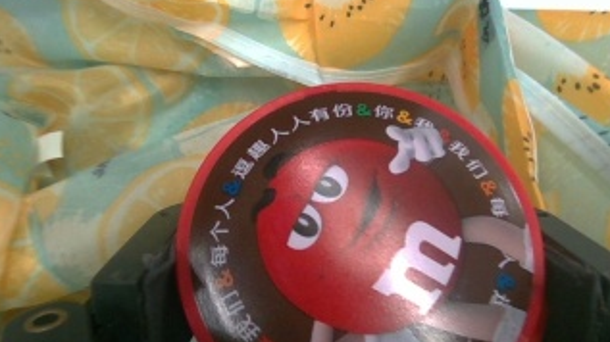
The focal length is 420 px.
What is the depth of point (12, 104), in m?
0.130
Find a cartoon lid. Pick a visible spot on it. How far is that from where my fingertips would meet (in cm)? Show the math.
Where the fingertips would meet: at (344, 227), depth ~ 11.2 cm
Cartoon lid: at (360, 258), depth ~ 6.0 cm
Forward = object depth - fingertip depth = 6.0 - 11.2 = -5.2 cm
Right of the fingertips ~ -0.2 cm
Down from the fingertips ~ 0.1 cm
Straight-line distance = sqrt(forward**2 + right**2 + down**2) = sqrt((-5.2)**2 + (-0.2)**2 + 0.1**2) = 5.2 cm
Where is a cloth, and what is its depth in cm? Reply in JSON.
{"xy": [83, 73], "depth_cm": 14.1}
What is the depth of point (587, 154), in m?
0.098
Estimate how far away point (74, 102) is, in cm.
13.6
